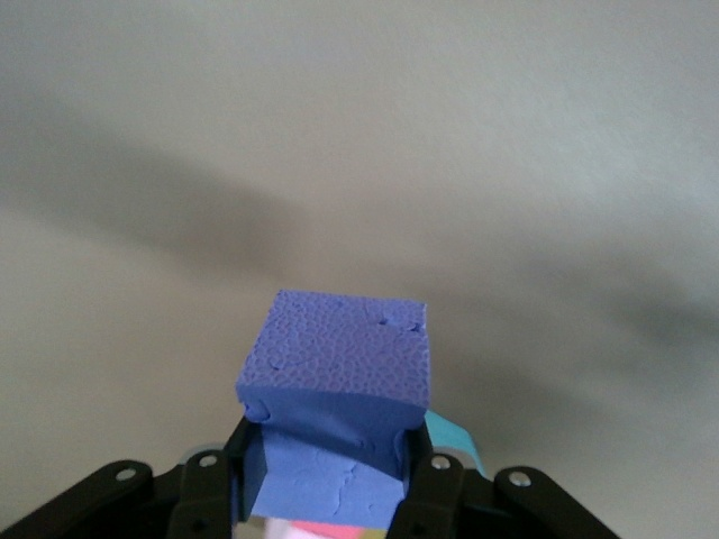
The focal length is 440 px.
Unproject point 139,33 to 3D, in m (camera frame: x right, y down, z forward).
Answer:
(-0.135, -0.146, 0.262)

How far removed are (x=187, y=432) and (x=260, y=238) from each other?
0.666 feet

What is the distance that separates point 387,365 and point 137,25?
260 mm

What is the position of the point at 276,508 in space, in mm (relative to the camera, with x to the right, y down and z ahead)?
(-33, 89, 164)

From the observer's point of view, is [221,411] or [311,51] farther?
[221,411]

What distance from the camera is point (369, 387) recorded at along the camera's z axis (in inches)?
5.16

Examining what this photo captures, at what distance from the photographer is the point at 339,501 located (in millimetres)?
157

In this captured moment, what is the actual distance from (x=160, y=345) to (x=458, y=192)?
0.868 ft

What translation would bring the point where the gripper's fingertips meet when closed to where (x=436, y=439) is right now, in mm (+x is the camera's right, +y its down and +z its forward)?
(72, 76, 200)

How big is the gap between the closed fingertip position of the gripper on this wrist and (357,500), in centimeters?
2.2

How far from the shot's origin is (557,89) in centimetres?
28.8

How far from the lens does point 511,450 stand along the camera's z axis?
425 mm

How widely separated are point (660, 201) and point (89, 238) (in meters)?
0.423

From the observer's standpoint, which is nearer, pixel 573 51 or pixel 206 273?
pixel 573 51

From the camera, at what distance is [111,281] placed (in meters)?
0.328

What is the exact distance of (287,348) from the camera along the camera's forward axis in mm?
145

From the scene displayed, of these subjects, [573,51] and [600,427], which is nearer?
[573,51]

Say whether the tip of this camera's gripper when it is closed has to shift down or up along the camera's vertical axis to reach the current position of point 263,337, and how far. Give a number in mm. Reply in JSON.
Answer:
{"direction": "up", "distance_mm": 41}

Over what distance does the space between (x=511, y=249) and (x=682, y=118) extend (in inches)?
5.67

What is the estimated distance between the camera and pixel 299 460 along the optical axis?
0.488 ft

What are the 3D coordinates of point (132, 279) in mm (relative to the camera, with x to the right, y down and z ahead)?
(-175, 4, 328)

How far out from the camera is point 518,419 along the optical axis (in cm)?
40.7

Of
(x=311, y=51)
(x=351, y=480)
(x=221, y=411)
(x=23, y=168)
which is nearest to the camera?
(x=351, y=480)

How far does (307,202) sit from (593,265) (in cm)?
23.0

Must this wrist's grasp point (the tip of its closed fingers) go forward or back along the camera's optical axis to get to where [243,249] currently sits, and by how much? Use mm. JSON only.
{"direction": "forward", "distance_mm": 159}

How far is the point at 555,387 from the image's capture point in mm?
394

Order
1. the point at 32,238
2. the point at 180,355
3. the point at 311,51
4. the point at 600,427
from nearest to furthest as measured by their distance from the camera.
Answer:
the point at 311,51
the point at 32,238
the point at 180,355
the point at 600,427
